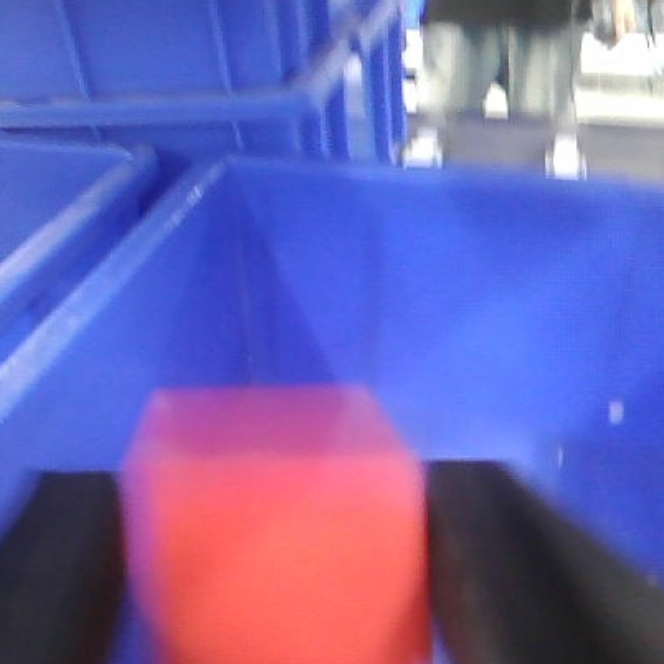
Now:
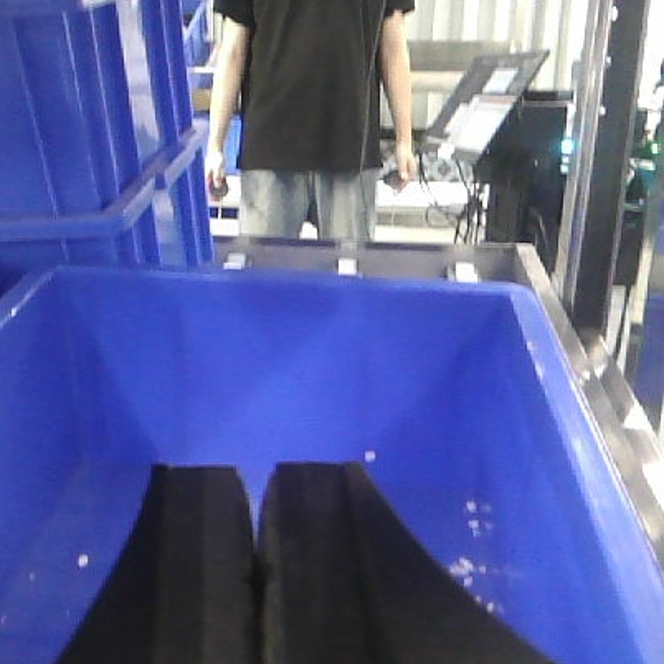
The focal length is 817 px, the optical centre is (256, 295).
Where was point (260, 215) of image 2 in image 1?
[441, 79]
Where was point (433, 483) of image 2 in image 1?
out of view
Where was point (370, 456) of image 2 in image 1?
[617, 411]
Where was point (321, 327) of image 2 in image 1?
[569, 247]
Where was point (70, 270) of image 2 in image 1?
[245, 162]
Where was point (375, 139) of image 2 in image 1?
out of view
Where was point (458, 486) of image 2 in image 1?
out of view
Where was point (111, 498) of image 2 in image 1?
hidden
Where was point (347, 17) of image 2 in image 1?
out of view
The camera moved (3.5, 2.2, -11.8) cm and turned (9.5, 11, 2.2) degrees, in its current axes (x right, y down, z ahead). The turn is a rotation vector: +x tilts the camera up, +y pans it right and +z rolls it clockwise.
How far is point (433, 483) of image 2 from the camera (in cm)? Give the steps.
Same point in image 1: out of view, so can't triangulate
Depth ≈ 61.2 cm
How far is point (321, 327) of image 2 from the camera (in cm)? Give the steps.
Same point in image 1: (569, 247)
Lens distortion: small
With the camera's turn undone = (569, 247) rotated by (-9.5, -11, -2.2) degrees = (400, 374)
Shift in x = 400 - 321 = 79 px
Pixels from centre = 400 - 256 = 144 px
Depth = (focal length × move right - pixels from centre × move ahead) / shift = (817 × 3.5 - 144 × (-11.8)) / 79 = (2859.5 - (-1699.2)) / 79 = 4558.7 / 79 = 57.7 cm
